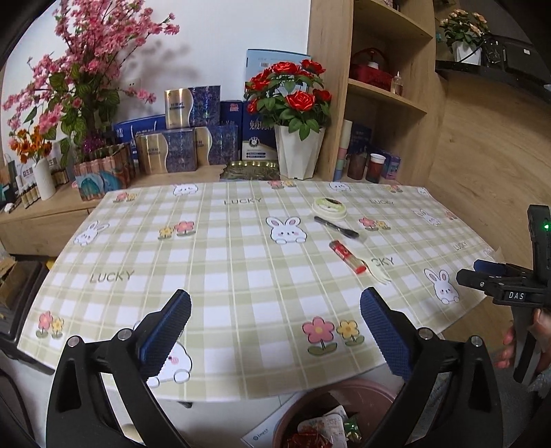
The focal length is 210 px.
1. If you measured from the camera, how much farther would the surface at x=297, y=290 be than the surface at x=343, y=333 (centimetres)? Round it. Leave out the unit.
6
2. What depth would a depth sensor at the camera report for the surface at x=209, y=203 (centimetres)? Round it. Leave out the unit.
49
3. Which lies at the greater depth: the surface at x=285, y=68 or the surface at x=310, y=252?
surface at x=285, y=68
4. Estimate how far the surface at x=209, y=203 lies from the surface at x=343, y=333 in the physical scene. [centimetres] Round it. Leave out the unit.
40
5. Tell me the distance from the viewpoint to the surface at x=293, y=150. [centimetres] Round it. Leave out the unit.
66
